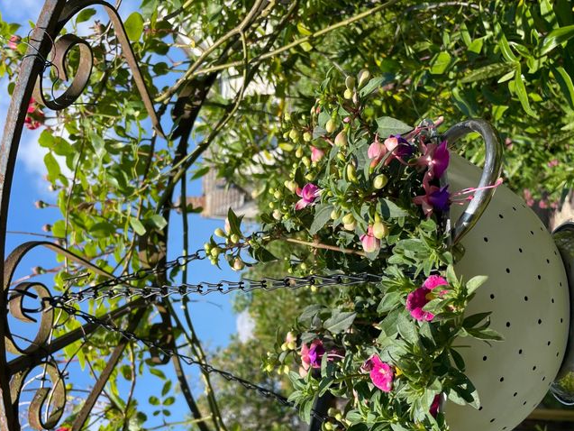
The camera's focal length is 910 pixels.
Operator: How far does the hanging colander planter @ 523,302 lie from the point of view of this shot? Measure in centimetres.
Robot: 77.7
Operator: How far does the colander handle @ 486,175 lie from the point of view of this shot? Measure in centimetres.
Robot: 72.6
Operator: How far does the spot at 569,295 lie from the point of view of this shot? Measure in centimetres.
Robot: 85.3
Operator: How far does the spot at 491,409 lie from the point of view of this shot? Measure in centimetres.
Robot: 78.8
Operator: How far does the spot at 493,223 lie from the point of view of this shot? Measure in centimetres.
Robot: 78.6
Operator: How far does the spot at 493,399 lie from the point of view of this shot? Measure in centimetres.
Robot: 78.1
